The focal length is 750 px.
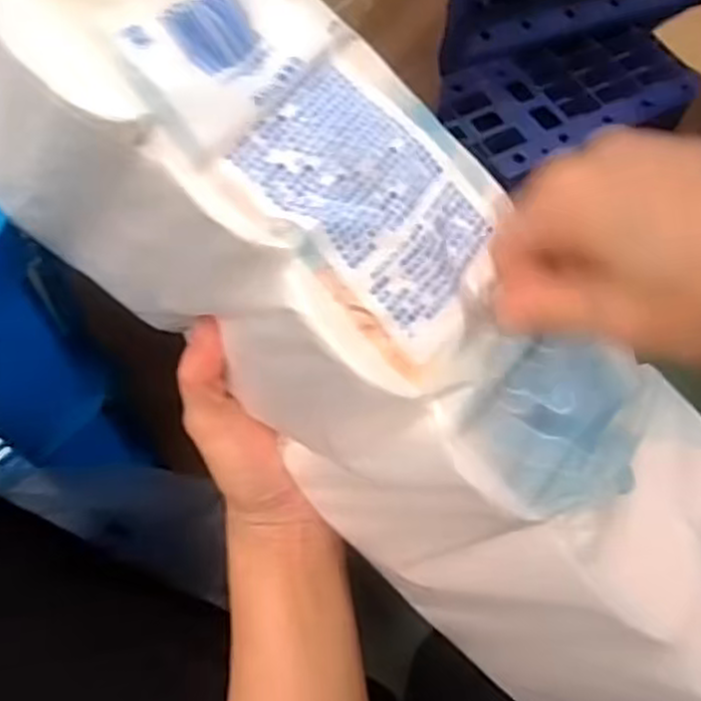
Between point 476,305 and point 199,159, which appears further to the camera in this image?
point 476,305

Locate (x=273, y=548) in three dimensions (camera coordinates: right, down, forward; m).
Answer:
(-0.035, 0.085, 0.357)

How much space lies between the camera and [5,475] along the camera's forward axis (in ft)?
1.454

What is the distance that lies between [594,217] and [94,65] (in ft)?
0.493

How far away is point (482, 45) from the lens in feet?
2.659

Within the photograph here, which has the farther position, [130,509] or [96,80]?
[130,509]

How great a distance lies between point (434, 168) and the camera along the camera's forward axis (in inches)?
10.28

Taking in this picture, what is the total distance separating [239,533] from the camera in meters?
0.358

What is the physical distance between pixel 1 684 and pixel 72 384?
0.154 m

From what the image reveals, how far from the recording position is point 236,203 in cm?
22.4

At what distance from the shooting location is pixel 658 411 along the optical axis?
0.995ft

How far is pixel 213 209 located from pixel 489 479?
0.121m

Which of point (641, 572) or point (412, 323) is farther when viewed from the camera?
point (641, 572)

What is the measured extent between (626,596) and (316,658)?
14.3 centimetres

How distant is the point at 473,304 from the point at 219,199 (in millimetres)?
97

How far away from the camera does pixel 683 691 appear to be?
0.279 meters

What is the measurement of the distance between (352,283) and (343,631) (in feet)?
0.621

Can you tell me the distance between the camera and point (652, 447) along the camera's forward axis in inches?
11.73

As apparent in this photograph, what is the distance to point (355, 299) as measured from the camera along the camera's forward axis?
0.238 metres

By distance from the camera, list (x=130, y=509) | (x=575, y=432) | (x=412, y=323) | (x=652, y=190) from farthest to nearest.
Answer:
1. (x=130, y=509)
2. (x=575, y=432)
3. (x=412, y=323)
4. (x=652, y=190)

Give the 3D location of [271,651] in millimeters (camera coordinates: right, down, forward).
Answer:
(-35, 125, 351)

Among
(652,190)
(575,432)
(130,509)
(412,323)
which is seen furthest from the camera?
(130,509)

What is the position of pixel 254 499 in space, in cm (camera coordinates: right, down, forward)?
(-4.3, 6.3, 35.1)
